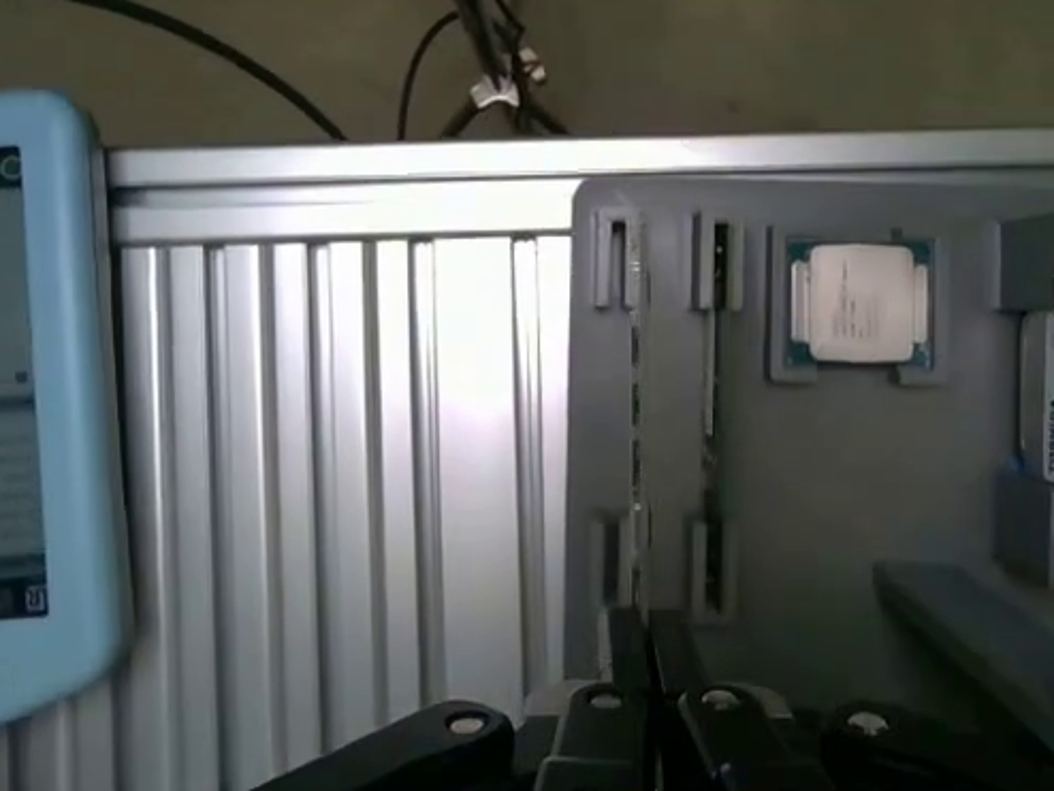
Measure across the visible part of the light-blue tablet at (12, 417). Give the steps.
Physical size ≈ 21.4 cm
Endpoints: (12, 94), (12, 717)
Size in the image = 717 − 94 = 623 px
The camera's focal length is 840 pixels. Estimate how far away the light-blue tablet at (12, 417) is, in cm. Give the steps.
Distance from the camera = focal length × physical size / size in the image = 840 × 21.4 / 623 = 28.9 cm
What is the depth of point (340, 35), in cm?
118.3
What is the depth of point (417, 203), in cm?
32.4
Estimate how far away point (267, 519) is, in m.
0.323
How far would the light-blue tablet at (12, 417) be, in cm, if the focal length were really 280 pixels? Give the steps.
Distance from the camera = focal length × physical size / size in the image = 280 × 21.4 / 623 = 9.6 cm
